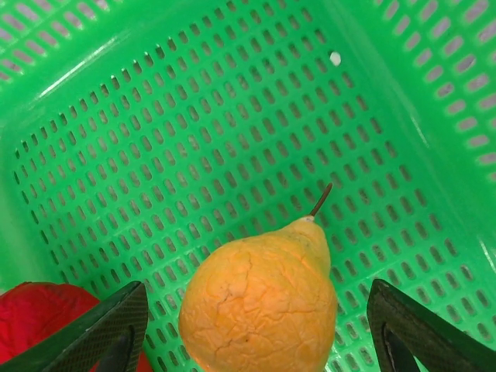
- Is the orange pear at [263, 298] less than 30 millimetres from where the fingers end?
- yep
